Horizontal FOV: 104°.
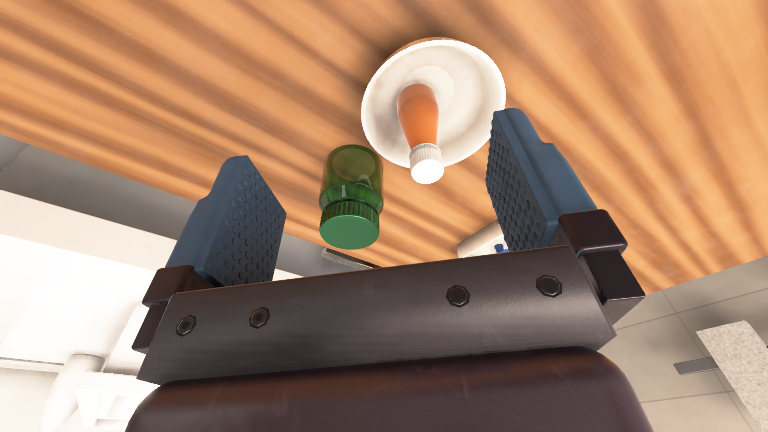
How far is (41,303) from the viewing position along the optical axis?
1.408 ft

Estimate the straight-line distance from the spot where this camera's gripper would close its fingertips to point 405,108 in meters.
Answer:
0.142

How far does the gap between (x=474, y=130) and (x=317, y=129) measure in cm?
15.4

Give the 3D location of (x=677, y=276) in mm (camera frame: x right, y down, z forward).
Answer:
(556, 115, 576)

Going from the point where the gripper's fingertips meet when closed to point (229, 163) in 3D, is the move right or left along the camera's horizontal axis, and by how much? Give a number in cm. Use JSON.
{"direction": "left", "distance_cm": 5.6}

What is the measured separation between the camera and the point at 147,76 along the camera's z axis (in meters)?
0.264

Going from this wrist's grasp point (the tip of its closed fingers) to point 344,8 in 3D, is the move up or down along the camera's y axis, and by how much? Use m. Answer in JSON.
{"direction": "up", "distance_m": 0.136}

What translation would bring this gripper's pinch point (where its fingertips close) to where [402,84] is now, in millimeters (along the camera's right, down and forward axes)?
(20, -96, 137)

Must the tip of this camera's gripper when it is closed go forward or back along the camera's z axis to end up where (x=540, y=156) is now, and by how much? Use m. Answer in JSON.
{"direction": "back", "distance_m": 0.039}

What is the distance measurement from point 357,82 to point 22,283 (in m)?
0.490

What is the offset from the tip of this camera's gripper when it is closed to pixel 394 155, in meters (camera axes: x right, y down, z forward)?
(0.014, -0.037, 0.156)

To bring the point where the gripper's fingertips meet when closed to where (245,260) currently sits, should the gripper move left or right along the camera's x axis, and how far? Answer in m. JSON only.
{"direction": "left", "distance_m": 0.046}

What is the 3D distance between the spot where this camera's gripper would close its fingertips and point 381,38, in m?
0.168

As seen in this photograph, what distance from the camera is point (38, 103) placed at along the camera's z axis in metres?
0.282

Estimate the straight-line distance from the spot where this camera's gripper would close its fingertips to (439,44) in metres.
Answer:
0.129

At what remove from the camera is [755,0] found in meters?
0.229

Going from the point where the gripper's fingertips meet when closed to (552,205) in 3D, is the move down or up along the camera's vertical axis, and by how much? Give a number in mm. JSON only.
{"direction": "down", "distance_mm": 17}

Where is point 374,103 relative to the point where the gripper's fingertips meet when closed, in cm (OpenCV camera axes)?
(-0.4, -7.8, 13.4)

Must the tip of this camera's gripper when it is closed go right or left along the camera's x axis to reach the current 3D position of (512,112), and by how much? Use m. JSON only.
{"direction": "right", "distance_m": 0.049}

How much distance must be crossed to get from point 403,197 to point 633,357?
1.642 meters
